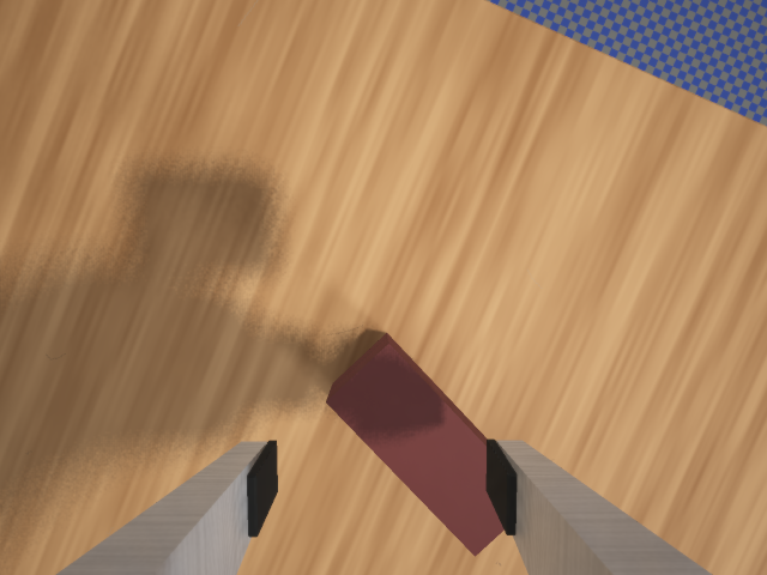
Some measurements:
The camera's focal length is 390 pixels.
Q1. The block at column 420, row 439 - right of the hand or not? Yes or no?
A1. Yes.

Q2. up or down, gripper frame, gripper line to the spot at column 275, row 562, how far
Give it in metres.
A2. Down by 0.075 m.

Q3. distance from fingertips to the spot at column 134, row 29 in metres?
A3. Around 0.188 m.

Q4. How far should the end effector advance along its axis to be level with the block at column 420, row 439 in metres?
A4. Around 0.038 m.

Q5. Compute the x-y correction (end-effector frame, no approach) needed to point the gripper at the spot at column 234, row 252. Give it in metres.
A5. Left by 0.061 m, up by 0.058 m.

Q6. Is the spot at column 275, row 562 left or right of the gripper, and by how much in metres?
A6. Left by 0.046 m.

